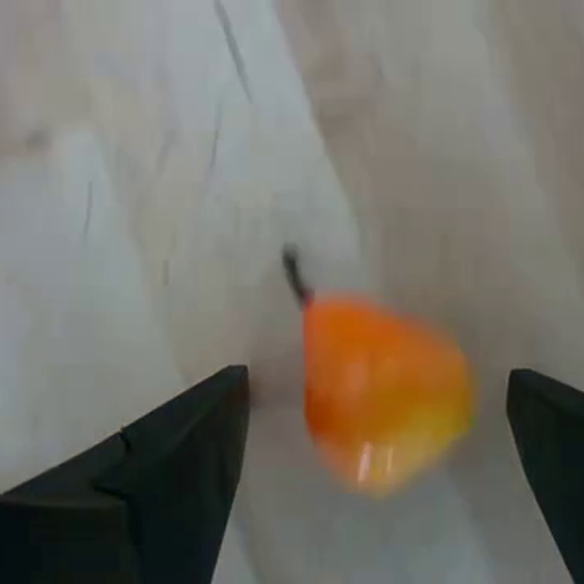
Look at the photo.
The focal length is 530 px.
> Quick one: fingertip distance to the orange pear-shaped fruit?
22 mm.
